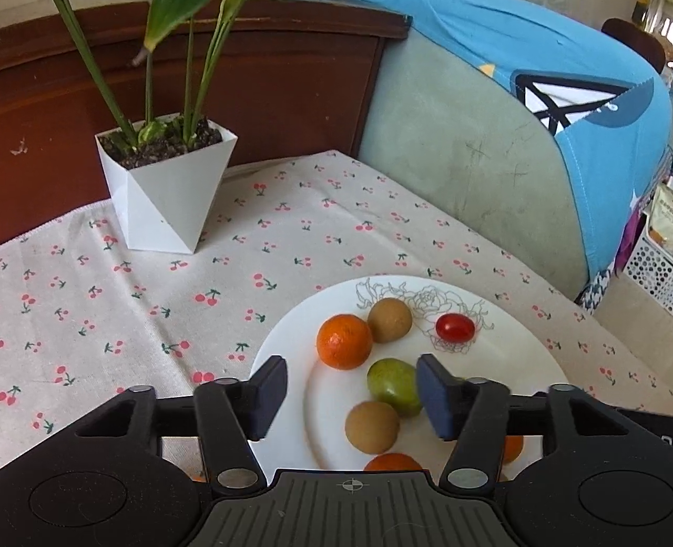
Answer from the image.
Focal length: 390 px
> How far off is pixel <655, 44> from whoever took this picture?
45.6in from the camera.
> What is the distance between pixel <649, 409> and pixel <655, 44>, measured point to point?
About 77.6in apart.
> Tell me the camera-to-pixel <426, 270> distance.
12.2in, roughly.
